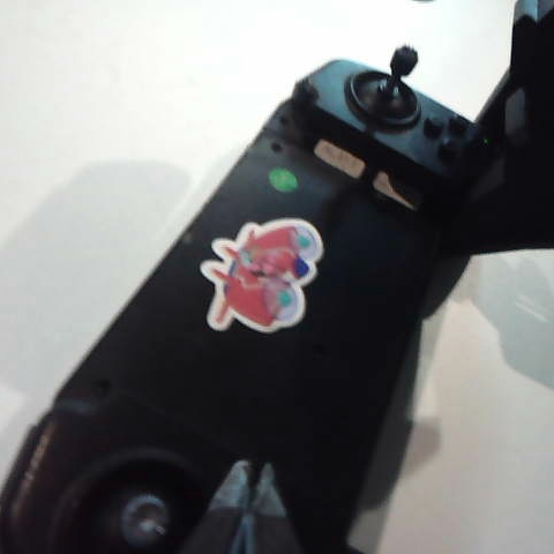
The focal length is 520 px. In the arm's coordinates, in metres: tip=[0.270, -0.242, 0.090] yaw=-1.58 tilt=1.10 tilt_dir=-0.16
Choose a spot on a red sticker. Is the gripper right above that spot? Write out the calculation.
Red sticker: at (262, 274)
Going straight down, the gripper lands at: (202, 534)
Offset right in the picture ≈ 0.005 m
Offset up in the picture ≈ 0.069 m
Picture right, in the arm's axes = (cos(yaw), sin(yaw)) = (cos(-1.58), sin(-1.58)) = (-0.009, -1.000)
Picture up, in the arm's axes = (-sin(yaw), cos(yaw)) = (1.000, -0.009)
Move = offset right × picture right + offset up × picture up = 0.005 × (-0.009, -1.000) + 0.069 × (1.000, -0.009) = (0.069, -0.006) m
Goal = tip + move = (0.270, -0.242) + (0.069, -0.006) = (0.339, -0.248) m
Length of the move = √(0.069² + (-0.006)²) = 0.069 m
Lined up (within 0.02 m)? 0.069 ≥ 0.02, so no
